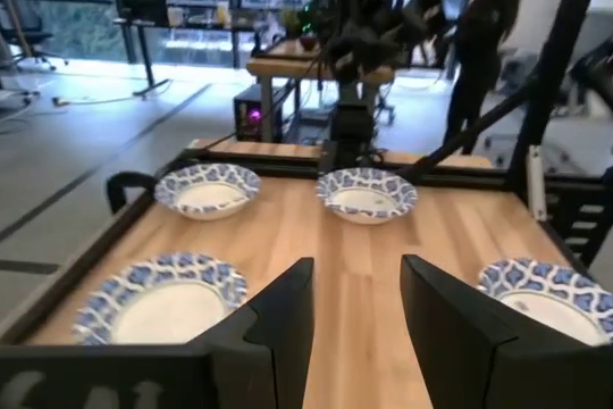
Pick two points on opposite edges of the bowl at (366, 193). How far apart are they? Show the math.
True size ≈ 18.0 cm
Edge pixels: (318, 196), (417, 196)
Size in pixels = 417 − 318 = 99 px
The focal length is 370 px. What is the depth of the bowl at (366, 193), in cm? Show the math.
Distance = focal length × true size ÷ size in pixels = 370 × 18.0 ÷ 99 = 67.3 cm
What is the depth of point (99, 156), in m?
3.002
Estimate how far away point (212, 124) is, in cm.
370.7
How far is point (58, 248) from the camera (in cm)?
197.5
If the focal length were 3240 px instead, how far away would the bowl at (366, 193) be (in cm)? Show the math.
Distance = focal length × true size ÷ size in pixels = 3240 × 18.0 ÷ 99 = 589.1 cm
